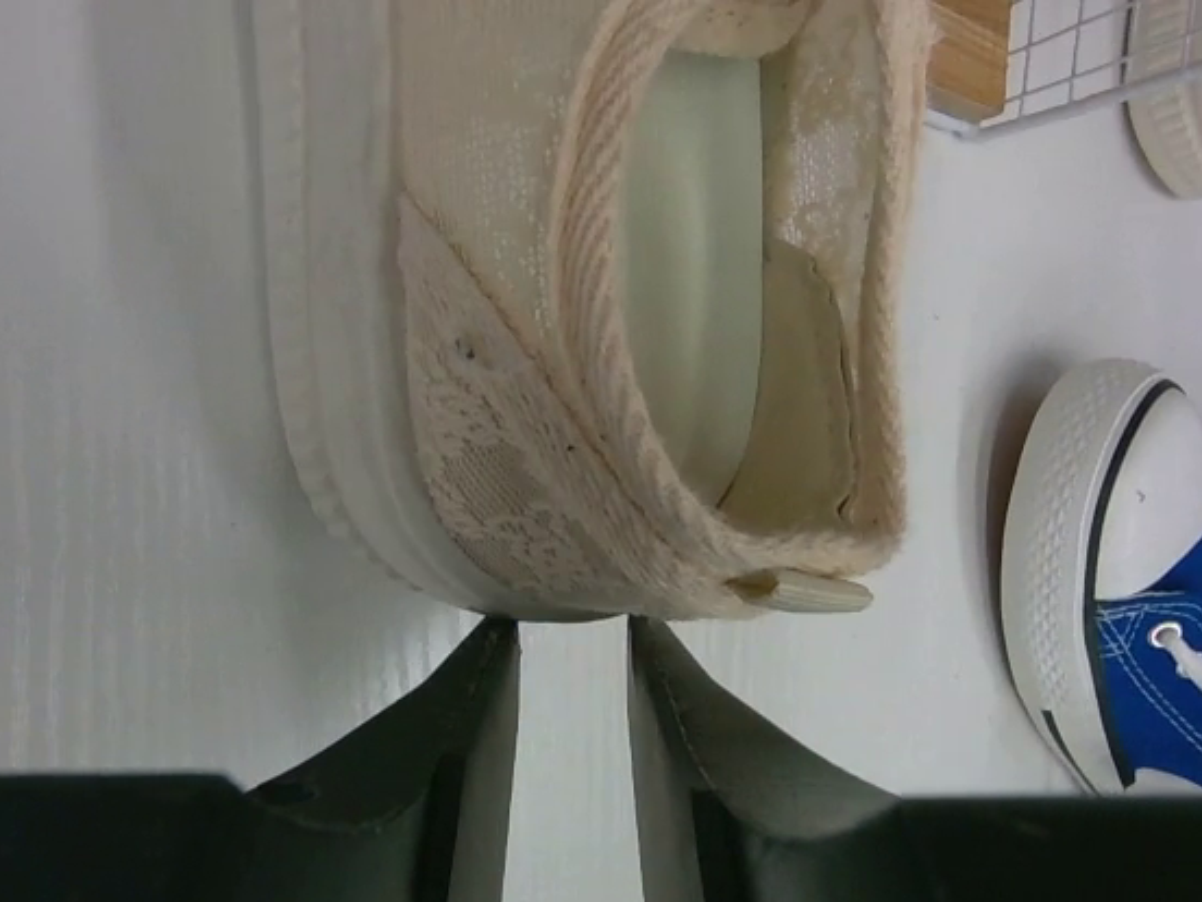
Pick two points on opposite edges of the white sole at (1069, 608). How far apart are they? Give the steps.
Actual span ≈ 12.8 cm
Endpoints: (1055, 750), (1094, 364)
Apparent span = √((1094 - 1055)² + (750 - 364)²) = 388 px
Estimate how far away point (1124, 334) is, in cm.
29.7
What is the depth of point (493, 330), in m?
0.100
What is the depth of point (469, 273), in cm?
9.8
